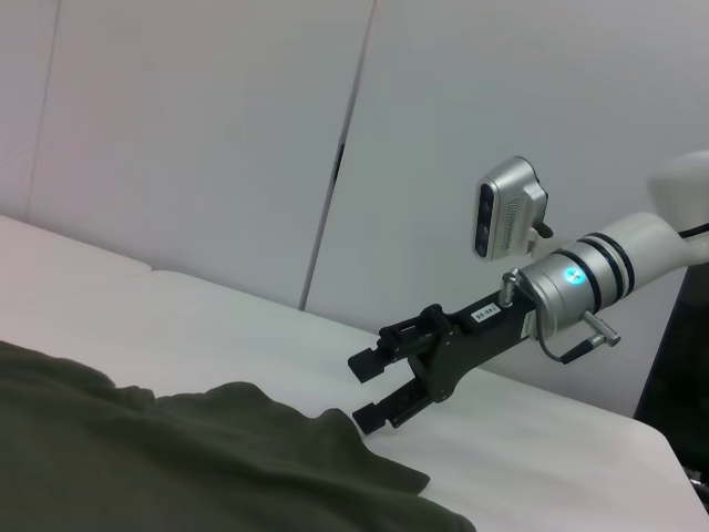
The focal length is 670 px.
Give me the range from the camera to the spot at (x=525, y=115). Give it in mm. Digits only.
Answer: 725
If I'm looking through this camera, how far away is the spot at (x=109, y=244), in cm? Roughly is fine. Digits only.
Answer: 86
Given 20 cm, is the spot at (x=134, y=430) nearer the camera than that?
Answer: no
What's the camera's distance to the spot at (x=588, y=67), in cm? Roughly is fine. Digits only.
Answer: 70
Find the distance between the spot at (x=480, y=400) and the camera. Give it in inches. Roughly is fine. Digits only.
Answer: 26
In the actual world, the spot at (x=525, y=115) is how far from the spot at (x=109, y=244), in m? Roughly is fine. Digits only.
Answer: 0.53
